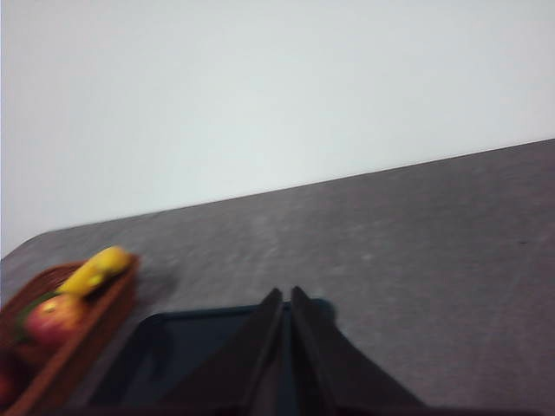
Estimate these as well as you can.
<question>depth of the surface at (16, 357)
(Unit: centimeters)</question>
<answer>46.8 centimeters</answer>
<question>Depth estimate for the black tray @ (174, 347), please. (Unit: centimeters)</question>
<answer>47.5 centimeters</answer>
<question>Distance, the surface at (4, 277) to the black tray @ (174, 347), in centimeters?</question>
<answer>55.1 centimeters</answer>
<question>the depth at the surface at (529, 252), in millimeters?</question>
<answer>453 millimeters</answer>
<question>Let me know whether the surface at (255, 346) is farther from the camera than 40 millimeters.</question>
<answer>yep</answer>
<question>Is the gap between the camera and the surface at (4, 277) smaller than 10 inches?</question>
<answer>nope</answer>
